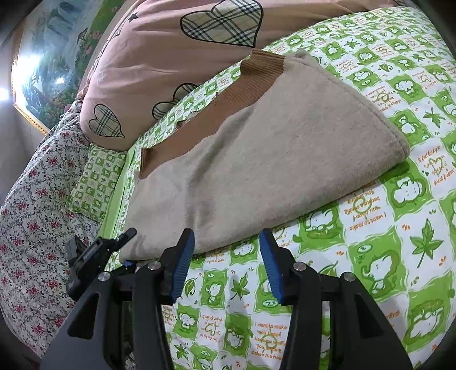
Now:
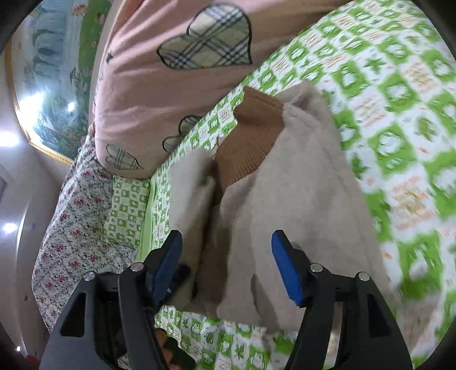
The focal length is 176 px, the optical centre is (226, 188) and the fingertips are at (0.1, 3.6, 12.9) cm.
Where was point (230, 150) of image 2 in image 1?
[229, 95]
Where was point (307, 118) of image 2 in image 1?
[304, 61]
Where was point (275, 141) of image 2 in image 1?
[274, 81]
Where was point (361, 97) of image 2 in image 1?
[341, 59]
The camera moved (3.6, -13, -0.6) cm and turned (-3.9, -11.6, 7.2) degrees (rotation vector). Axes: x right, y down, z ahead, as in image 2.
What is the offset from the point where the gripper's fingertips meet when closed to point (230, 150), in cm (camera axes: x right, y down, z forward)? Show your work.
In image 1: (229, 95)
Lens distortion: too large to triangulate
Estimated depth ≈ 25.9 cm
Right of the camera = (x - centre x) × depth / focal length = (230 - 226) × 25.9 / 176 = 0.6 cm
Down from the camera = (y - centre y) × depth / focal length = (150 - 188) × 25.9 / 176 = -5.6 cm
Offset = (right, down, depth) - fingertips = (0.6, -5.6, 25.9) - (0.1, 3.6, 12.9) = (0.5, -9.2, 13.0) cm
If I closed now, would that point be between the fingertips? no
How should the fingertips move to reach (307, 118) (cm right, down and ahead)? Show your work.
In image 1: (304, 61)
Lens distortion: too large to triangulate
Estimated depth ≈ 15.1 cm
Right of the camera ≈ 8.0 cm
Down from the camera ≈ -6.9 cm
Offset = (right, down, depth) - fingertips = (8.0, -6.9, 15.1) - (0.1, 3.6, 12.9) = (7.9, -10.5, 2.2) cm
If I closed now, would that point be between the fingertips? no
